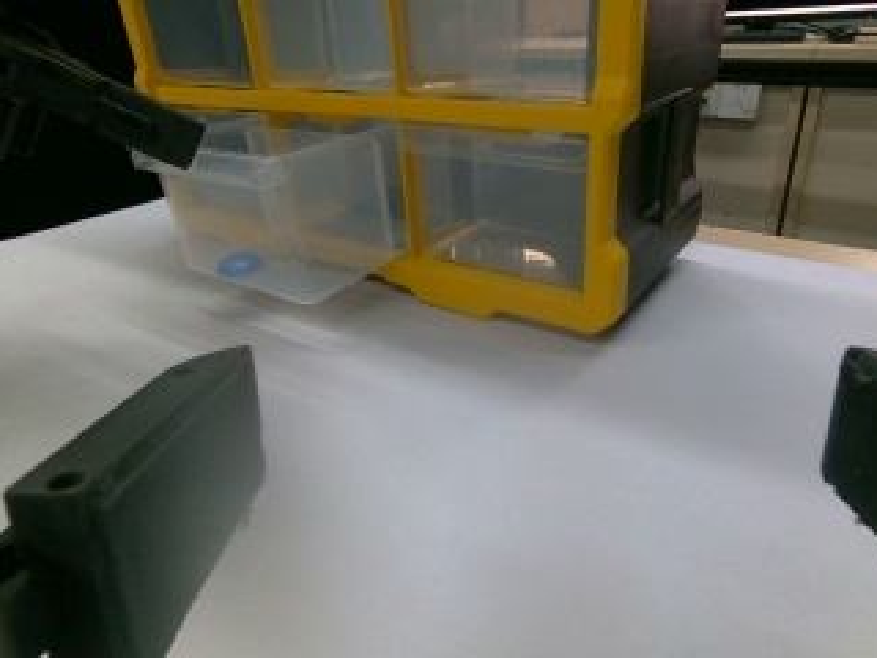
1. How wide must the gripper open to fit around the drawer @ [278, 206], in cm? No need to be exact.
13 cm
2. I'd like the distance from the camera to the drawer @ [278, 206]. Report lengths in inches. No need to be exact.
12 in
